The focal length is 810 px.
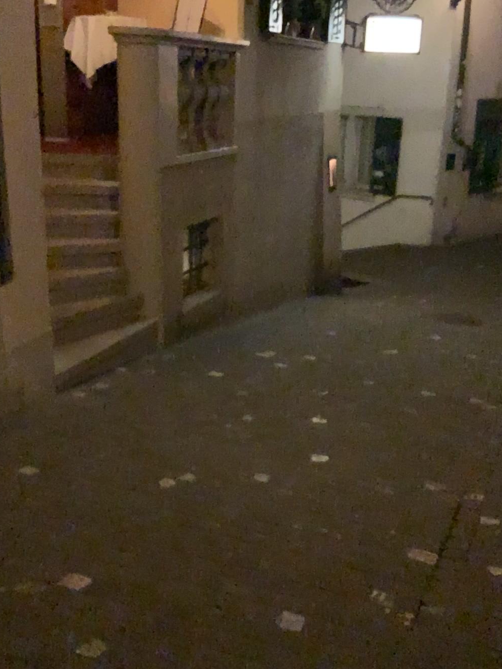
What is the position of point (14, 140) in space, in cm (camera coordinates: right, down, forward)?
(-122, -100, 417)

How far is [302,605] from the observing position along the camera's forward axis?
274cm

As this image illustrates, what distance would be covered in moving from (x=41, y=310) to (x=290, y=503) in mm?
1929

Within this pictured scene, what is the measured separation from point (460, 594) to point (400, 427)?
1.97 metres

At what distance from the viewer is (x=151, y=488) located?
11.8 ft

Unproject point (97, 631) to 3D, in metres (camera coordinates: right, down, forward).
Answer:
(-0.47, 0.91, 2.44)

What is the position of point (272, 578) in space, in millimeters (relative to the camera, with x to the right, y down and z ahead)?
(76, 886, 2905)

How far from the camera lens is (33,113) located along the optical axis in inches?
169

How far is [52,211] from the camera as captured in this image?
186 inches

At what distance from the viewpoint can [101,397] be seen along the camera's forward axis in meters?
4.80

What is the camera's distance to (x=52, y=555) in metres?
2.88

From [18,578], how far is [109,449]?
1.32m

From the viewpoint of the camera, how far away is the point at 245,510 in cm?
348

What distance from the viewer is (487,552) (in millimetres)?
3279

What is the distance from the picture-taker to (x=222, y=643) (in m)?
2.46
